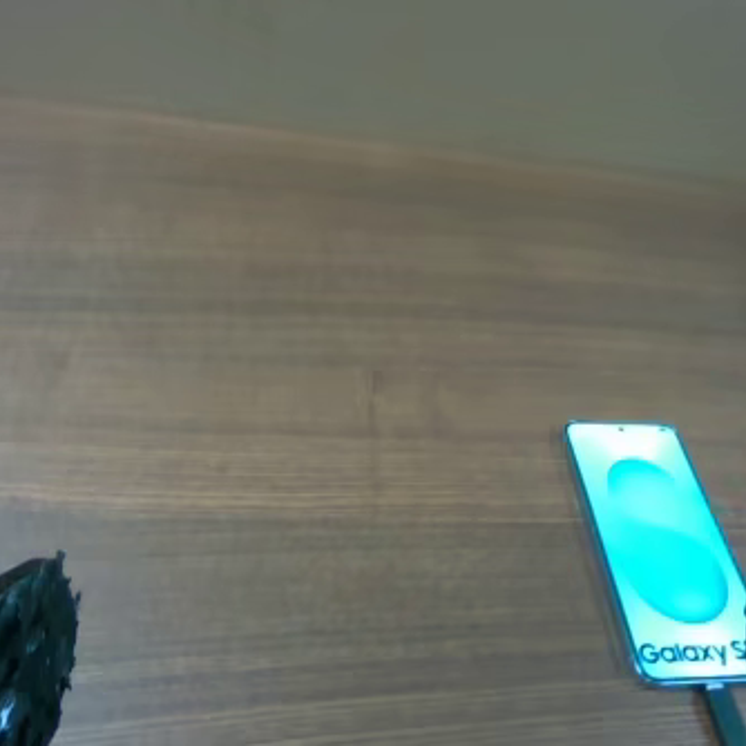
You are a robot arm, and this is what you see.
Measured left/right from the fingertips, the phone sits 12.0 centimeters right.
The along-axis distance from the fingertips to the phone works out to 19.8 centimeters.
